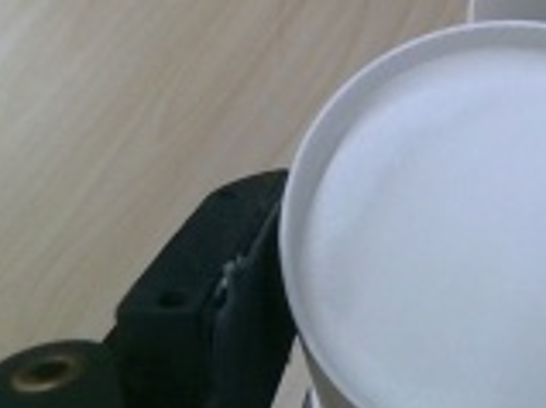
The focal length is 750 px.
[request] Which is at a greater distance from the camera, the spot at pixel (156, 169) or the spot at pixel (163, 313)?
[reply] the spot at pixel (156, 169)
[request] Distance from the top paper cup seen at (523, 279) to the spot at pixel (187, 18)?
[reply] 0.317 m
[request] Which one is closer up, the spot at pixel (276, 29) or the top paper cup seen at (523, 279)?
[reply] the top paper cup seen at (523, 279)
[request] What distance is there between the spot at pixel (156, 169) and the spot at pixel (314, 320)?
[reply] 0.261 m
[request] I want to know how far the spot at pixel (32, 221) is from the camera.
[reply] 0.335 m
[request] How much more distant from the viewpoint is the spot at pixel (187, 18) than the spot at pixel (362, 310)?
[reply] 0.291 m
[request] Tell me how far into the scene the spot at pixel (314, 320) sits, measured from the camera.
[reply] 0.081 m
